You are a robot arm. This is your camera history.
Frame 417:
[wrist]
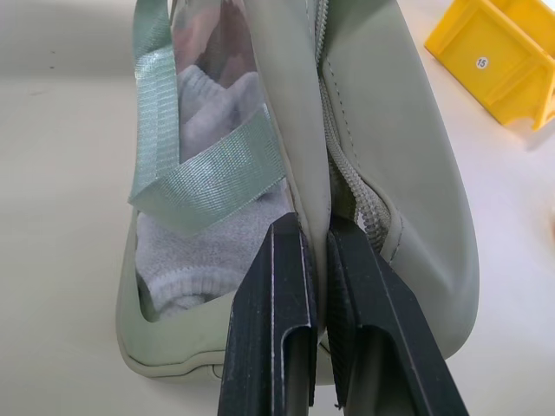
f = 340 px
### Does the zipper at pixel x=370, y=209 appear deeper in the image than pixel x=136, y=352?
No

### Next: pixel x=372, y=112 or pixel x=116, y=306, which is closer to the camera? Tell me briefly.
Looks like pixel x=372, y=112.

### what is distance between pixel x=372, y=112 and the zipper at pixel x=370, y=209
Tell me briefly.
About 37mm.

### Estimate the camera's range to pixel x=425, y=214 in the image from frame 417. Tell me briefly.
Roughly 96mm.

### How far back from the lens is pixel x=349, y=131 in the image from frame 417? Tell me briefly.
Somewhere near 109mm.

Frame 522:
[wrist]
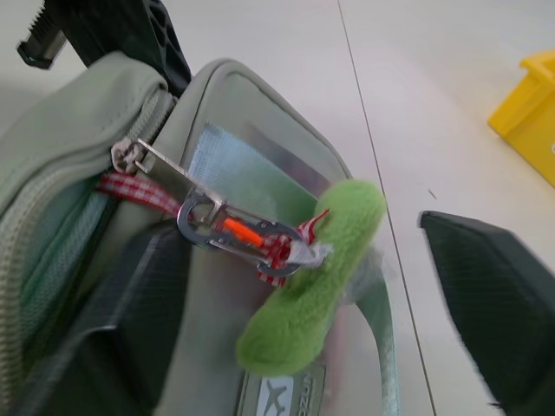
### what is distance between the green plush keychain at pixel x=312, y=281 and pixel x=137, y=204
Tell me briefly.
Approximately 50mm.

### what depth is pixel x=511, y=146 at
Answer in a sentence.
I'd say 370mm.

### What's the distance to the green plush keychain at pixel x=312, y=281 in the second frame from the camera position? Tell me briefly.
Maybe 93mm.

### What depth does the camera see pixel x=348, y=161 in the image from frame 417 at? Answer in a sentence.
The camera is 103mm from pixel x=348, y=161 in the image from frame 417.

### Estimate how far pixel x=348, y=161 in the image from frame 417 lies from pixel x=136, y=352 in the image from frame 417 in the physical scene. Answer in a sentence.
That's roughly 131mm.

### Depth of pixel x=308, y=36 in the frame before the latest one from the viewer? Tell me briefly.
Around 99mm.

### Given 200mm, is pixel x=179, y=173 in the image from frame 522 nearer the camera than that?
Yes

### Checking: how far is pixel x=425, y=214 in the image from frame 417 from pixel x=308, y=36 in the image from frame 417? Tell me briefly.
Straight line: 61mm.

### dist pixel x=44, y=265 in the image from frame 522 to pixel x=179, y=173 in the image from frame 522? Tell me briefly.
Roughly 37mm in a straight line.

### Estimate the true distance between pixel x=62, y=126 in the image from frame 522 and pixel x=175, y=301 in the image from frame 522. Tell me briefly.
Roughly 51mm in a straight line.

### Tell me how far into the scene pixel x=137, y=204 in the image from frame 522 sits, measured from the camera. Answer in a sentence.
Its depth is about 88mm.

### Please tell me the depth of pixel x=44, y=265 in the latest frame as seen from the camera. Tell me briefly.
Estimated at 74mm.

